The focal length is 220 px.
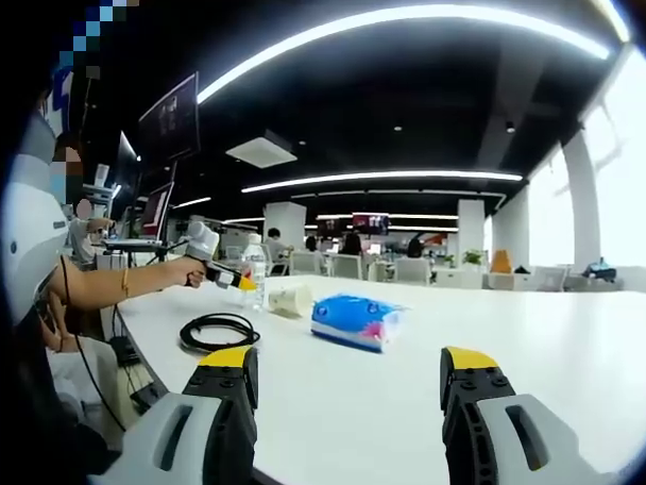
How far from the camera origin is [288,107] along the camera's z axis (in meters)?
2.993

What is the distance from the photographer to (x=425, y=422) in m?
0.137

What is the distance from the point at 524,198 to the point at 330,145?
4.463 meters

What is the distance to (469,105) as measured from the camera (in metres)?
2.242

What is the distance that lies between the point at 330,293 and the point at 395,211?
5.024 m

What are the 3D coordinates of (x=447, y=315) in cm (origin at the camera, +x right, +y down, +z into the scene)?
(33.2, 19.5, 51.4)

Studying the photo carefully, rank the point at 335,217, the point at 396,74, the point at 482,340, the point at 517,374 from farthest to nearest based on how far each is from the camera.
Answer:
the point at 335,217, the point at 396,74, the point at 482,340, the point at 517,374

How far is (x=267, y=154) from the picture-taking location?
4.149 m

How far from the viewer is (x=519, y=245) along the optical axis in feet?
11.689

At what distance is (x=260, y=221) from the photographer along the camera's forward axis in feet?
19.272

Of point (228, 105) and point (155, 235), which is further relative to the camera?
point (228, 105)

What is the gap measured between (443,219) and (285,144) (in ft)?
13.590

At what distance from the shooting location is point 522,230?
11.471 feet

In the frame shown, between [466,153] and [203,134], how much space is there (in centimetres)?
508.2

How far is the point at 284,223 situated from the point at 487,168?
503.4 centimetres

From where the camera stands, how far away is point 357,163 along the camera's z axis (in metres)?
4.605

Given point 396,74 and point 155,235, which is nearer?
point 155,235

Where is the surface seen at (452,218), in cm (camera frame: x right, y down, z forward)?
(326.0, -63.6, 503.2)

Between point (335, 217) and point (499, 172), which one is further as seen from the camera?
point (335, 217)

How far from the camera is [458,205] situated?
498.0 centimetres

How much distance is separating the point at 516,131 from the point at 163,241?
4.512m

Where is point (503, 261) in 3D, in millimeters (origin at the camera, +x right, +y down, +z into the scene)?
(2871, 278, 2757)

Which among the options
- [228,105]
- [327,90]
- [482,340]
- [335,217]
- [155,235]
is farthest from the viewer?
[335,217]
